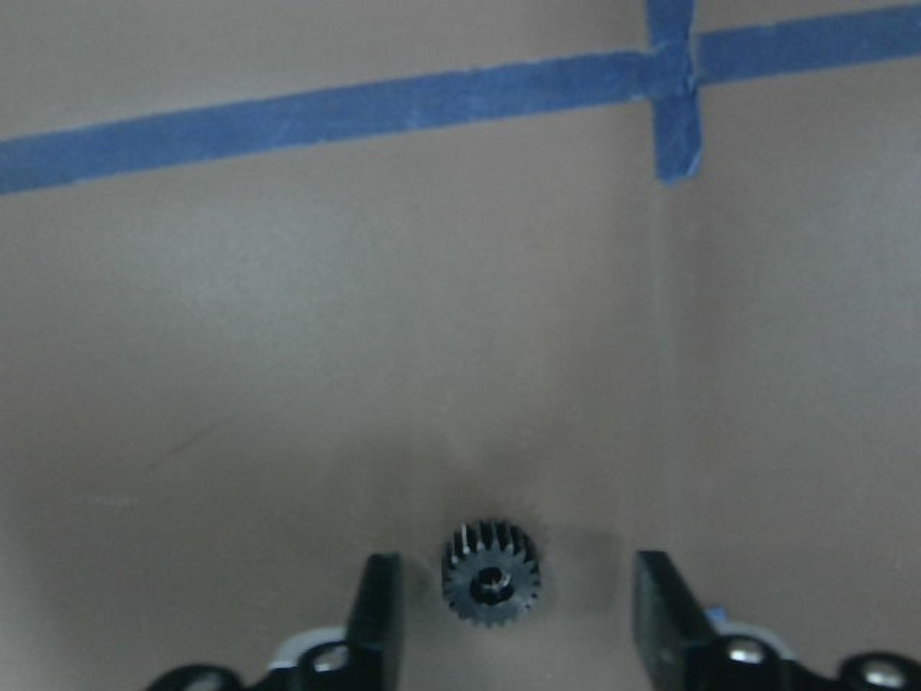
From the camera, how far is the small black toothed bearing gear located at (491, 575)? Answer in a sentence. The small black toothed bearing gear located at (491, 575) sits 0.149 meters from the camera.
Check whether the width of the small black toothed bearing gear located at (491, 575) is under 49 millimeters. yes
